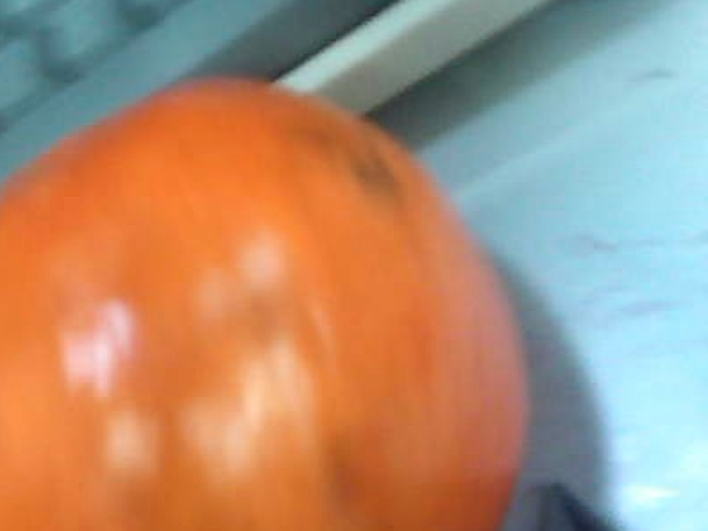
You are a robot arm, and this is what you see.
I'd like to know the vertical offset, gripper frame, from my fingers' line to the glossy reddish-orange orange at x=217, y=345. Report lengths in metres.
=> Up: 0.027 metres.
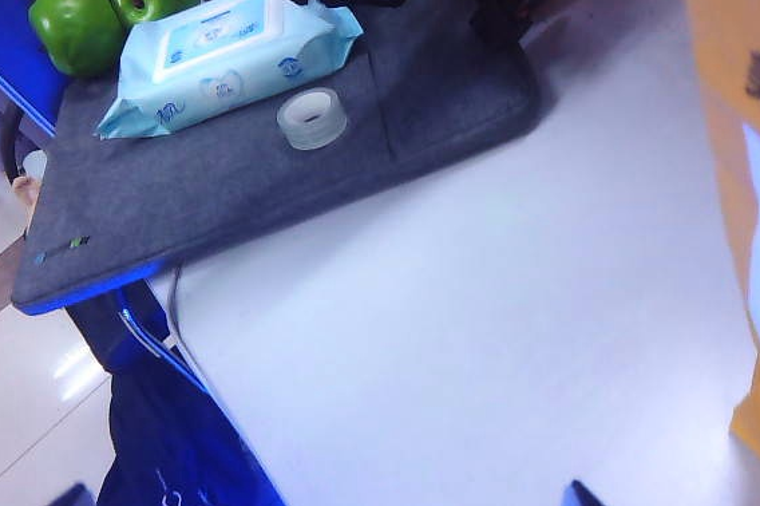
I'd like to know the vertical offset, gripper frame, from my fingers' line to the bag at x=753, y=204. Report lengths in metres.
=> Up: 0.030 metres.
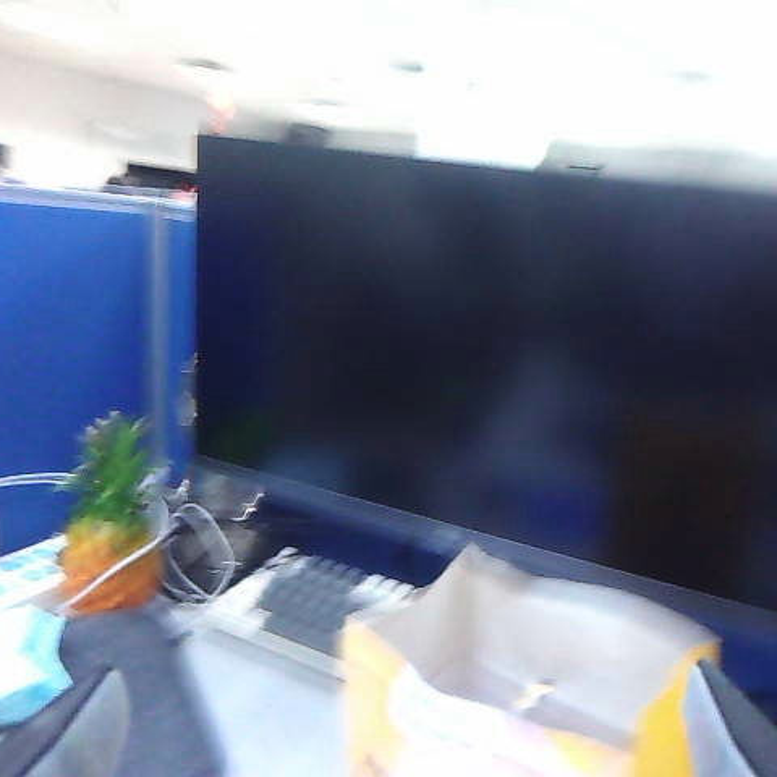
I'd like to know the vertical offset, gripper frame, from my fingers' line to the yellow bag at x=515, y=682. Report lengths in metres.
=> Down: 0.276 metres.
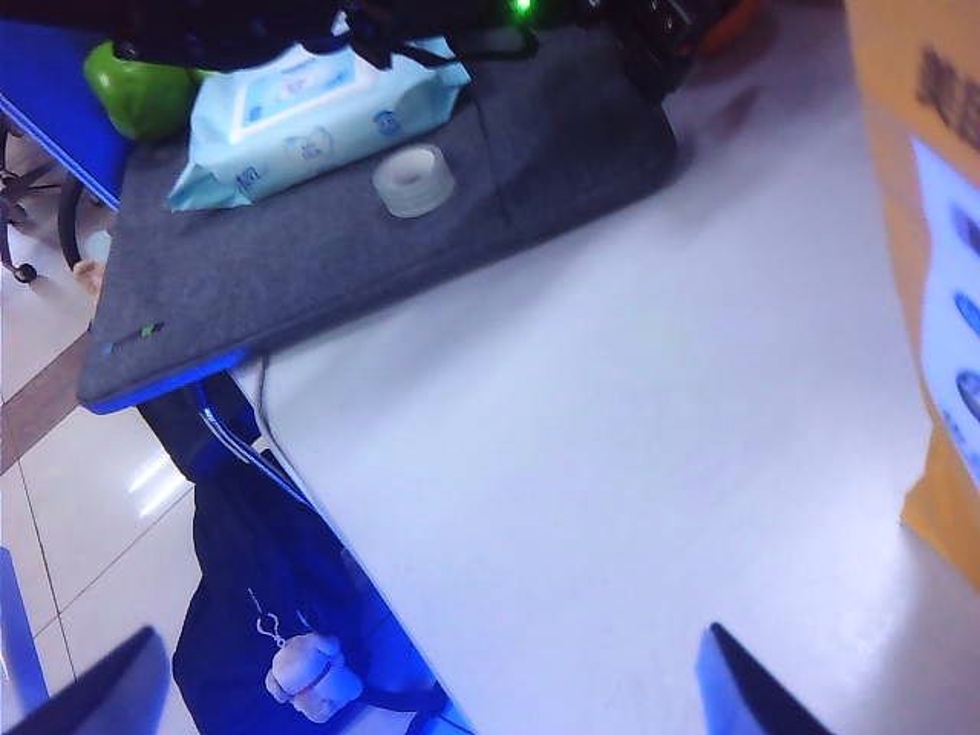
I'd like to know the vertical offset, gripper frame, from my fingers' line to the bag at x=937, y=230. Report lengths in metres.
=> Up: 0.044 metres.
